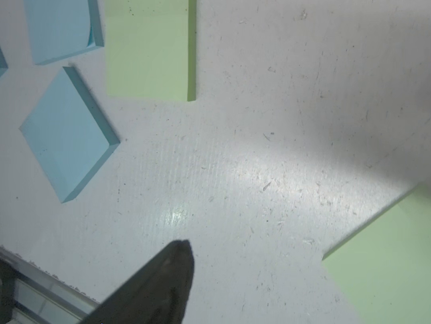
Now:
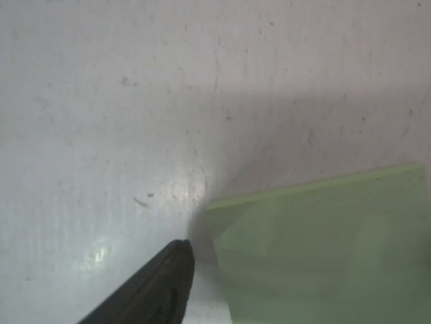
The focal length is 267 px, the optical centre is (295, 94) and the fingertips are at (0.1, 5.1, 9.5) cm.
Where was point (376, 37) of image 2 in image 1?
[415, 60]
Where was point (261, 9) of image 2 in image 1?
[348, 37]
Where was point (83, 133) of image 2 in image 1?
[245, 94]
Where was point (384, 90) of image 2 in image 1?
[416, 92]
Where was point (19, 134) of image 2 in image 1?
[213, 89]
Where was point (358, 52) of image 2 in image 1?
[403, 68]
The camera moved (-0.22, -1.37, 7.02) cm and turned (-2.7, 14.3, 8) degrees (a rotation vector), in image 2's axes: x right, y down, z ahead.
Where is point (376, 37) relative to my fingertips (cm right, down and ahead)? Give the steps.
In image 1: (415, 60)
Lens distortion: small
With the camera's turn undone = (415, 60) rotated by (2.7, -14.3, -8) degrees = (336, 39)
Parallax in x = 336 - 376 = -40 px
Pixels from centre = 336 - 295 = 41 px
Depth = (focal length * move right - pixels from centre * move ahead) / parallax = (267 * (-0.22) - 41 * 7.02) / (-40) = (-58.74 - 287.82) / (-40) = -346.56 / (-40) = 8.7 cm
Right of the camera ≈ 2.6 cm
Down from the camera ≈ -1.7 cm
Offset = (right, down, depth) - fingertips = (2.6, -1.7, 8.7) - (0.1, 5.1, 9.5) = (2.5, -6.8, -0.8) cm
Between the fingers? no
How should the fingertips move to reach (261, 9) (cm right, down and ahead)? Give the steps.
In image 1: (348, 37)
Lens distortion: small, but non-square pixels can throw off triangulation
Depth ≈ 8.8 cm
Right of the camera ≈ -1.1 cm
Down from the camera ≈ -2.6 cm
Offset = (right, down, depth) - fingertips = (-1.1, -2.6, 8.8) - (0.1, 5.1, 9.5) = (-1.2, -7.7, -0.7) cm
Between the fingers? no
